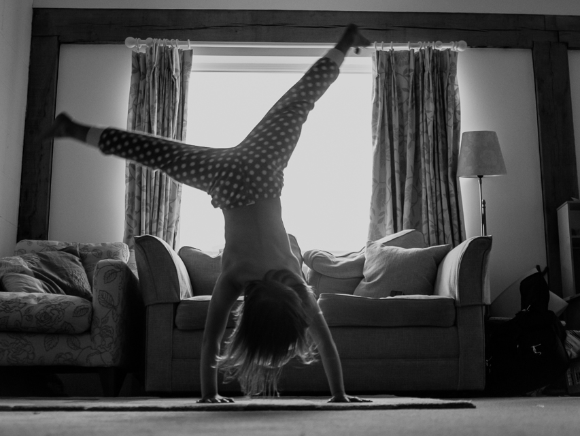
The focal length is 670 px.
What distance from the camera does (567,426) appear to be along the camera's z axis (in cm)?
115

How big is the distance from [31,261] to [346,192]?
2180 millimetres

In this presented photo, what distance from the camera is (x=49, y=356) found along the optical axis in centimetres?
297

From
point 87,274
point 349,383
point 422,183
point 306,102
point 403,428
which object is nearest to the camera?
point 403,428

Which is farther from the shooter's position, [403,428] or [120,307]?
[120,307]

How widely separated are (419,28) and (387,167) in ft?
3.63

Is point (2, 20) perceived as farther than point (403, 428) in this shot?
Yes

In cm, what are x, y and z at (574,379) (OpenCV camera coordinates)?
(158, 89, 373)

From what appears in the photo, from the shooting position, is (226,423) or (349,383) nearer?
(226,423)

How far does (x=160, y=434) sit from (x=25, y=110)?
4.07 metres

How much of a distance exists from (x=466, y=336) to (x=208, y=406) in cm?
165

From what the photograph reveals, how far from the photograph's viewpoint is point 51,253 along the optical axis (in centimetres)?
376

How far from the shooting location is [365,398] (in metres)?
2.30

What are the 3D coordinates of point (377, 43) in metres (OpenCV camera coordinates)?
(0.62, -1.24, 4.78)

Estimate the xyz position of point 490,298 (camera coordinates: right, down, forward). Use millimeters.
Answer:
(1328, 529, 4459)

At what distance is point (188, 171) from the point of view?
6.93 feet

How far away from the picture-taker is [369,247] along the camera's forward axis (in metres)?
3.91

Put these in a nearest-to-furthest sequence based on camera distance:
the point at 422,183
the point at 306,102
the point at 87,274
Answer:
the point at 306,102 → the point at 87,274 → the point at 422,183

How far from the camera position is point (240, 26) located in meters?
4.81

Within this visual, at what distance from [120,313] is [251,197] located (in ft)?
4.32

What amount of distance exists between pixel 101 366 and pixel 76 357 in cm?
12

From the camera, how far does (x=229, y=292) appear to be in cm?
205

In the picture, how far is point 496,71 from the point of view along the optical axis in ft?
16.1
